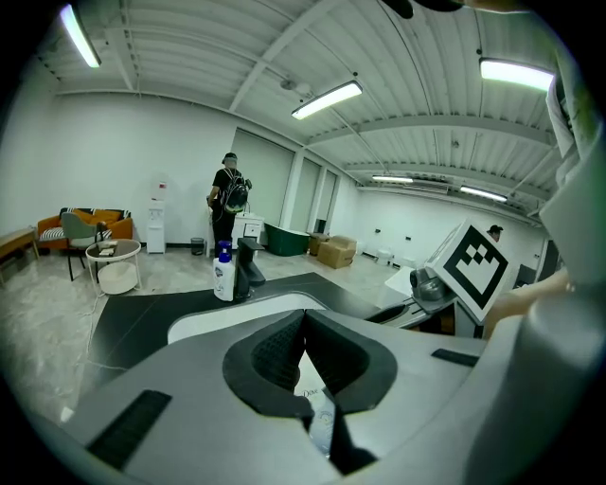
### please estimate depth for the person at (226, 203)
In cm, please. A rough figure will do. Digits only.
178

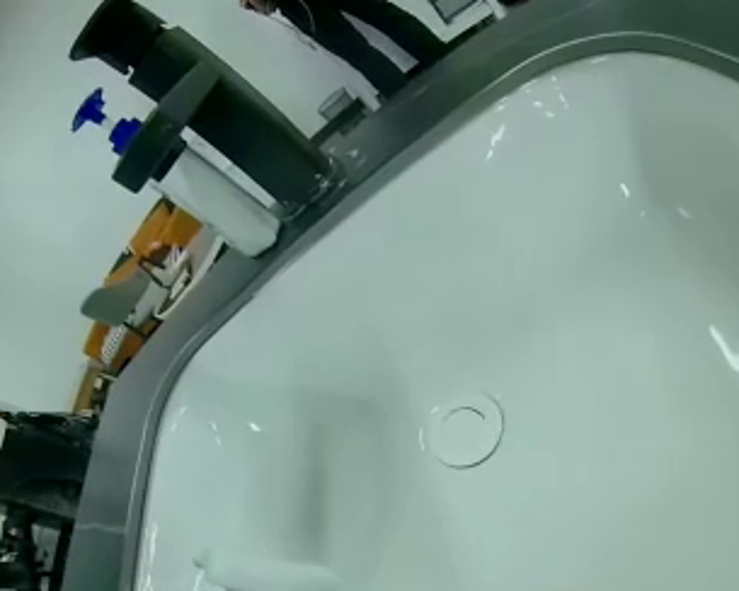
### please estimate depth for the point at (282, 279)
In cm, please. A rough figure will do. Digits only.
28

